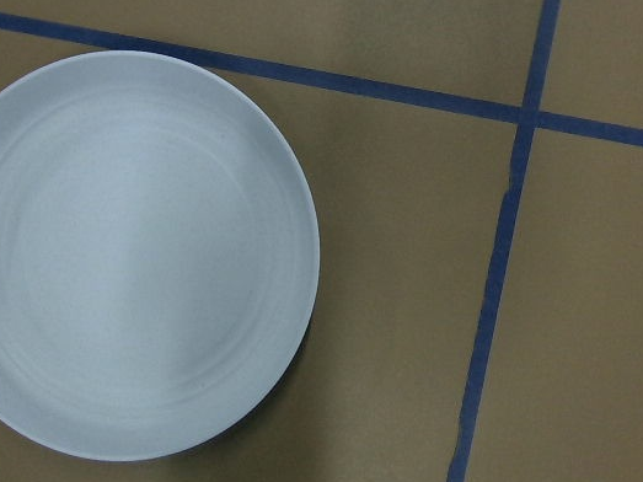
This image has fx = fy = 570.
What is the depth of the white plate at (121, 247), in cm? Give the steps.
Actual size ≈ 22.7 cm
Opposite edges: (120, 52), (120, 460)
Size in the image = 460 - 52 = 408 px
Distance = focal length * actual size / size in the image = 570 * 22.7 / 408 = 31.7 cm
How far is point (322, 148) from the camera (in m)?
0.34
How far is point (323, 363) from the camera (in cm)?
33.7
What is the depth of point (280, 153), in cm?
31.7
